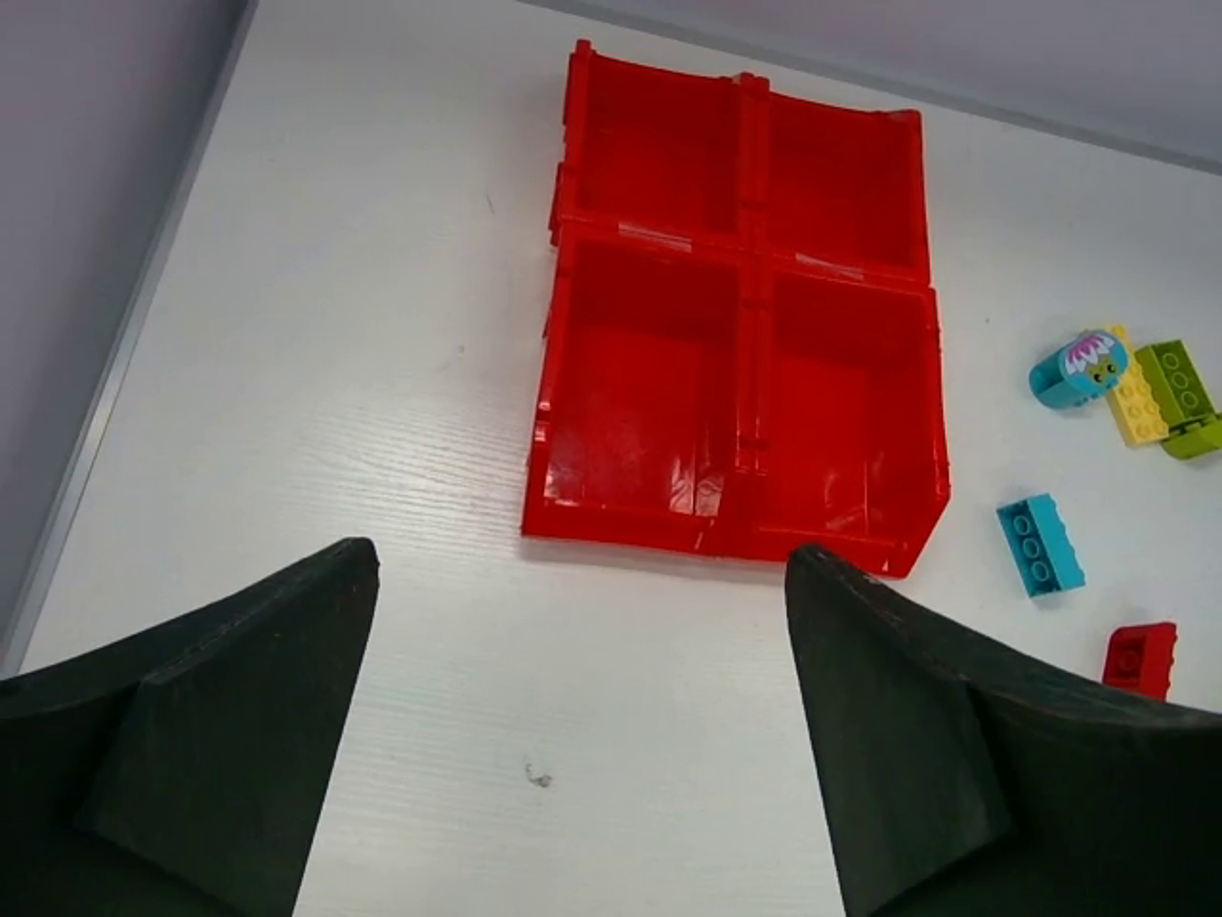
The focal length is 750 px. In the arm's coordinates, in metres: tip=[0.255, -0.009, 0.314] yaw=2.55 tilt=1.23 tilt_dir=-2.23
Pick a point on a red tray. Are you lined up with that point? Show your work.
Red tray: at (739, 390)
Going straight down, the gripper lands at: (500, 671)
Gap right in the picture ~ 0.123 m
Gap up in the picture ~ 0.149 m
Picture right, in the arm's axes = (cos(yaw), sin(yaw)) = (cos(2.55), sin(2.55)) = (-0.830, 0.558)
Picture up, in the arm's axes = (-sin(yaw), cos(yaw)) = (-0.558, -0.830)
Move = gap right * picture right + gap up * picture up = 0.123 * (-0.830, 0.558) + 0.149 * (-0.558, -0.830) = (-0.185, -0.055) m
Target = tip + move = (0.255, -0.009) + (-0.185, -0.055) = (0.070, -0.064) m
Distance to move = sqrt((-0.185)**2 + (-0.055)**2) = 0.193 m
Lined up (within 0.02 m)? 0.193 >= 0.02, so no
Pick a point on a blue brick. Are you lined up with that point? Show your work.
Blue brick: at (1041, 549)
Going straight down, the gripper lands at: (500, 671)
Gap right in the picture ~ 0.348 m
Gap up in the picture ~ 0.081 m
Picture right, in the arm's axes = (cos(yaw), sin(yaw)) = (cos(2.55), sin(2.55)) = (-0.830, 0.558)
Picture up, in the arm's axes = (-sin(yaw), cos(yaw)) = (-0.558, -0.830)
Move = gap right * picture right + gap up * picture up = 0.348 * (-0.830, 0.558) + 0.081 * (-0.558, -0.830) = (-0.334, 0.127) m
Target = tip + move = (0.255, -0.009) + (-0.334, 0.127) = (-0.079, 0.118) m
Distance to move = sqrt((-0.334)**2 + 0.127**2) = 0.357 m
Lined up (within 0.02 m)? 0.357 >= 0.02, so no
